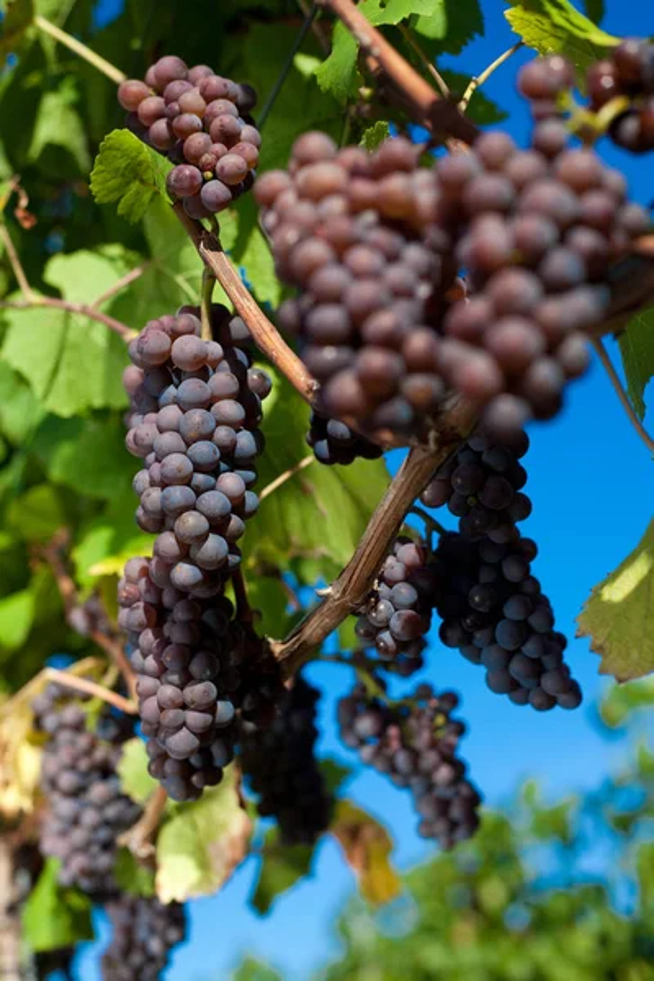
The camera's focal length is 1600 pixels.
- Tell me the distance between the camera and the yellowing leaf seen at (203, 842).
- 0.746 m
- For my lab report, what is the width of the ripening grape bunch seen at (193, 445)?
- 0.045 m
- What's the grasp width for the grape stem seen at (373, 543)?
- 0.009 m
